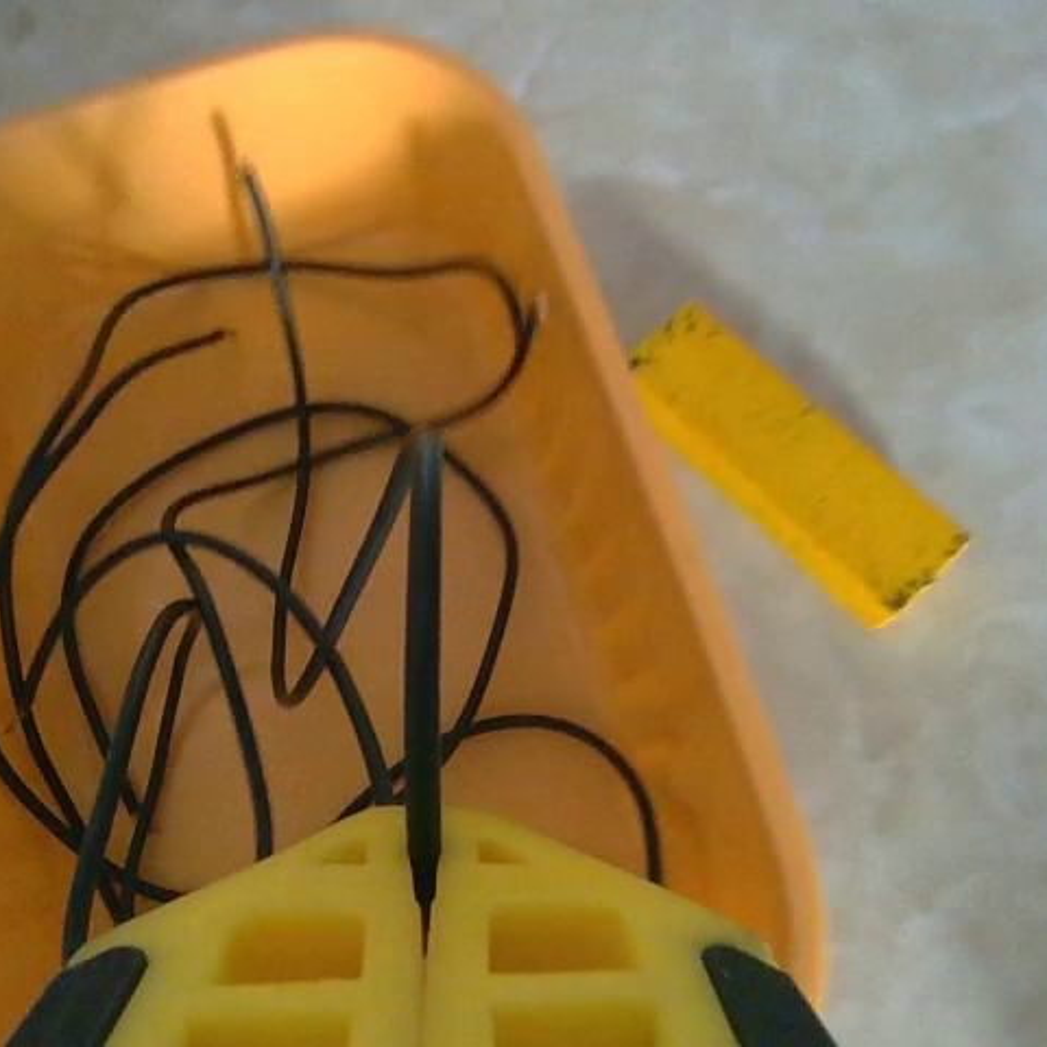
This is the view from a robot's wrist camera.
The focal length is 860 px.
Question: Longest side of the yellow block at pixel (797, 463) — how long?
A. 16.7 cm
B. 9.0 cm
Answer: B.

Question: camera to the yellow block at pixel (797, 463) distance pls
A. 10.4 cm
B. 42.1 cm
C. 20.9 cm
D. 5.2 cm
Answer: C.

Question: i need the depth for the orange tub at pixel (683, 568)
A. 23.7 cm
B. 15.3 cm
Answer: B.

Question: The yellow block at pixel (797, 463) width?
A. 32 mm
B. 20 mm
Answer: A.

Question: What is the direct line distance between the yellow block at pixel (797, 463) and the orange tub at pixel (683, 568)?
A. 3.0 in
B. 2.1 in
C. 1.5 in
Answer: A.

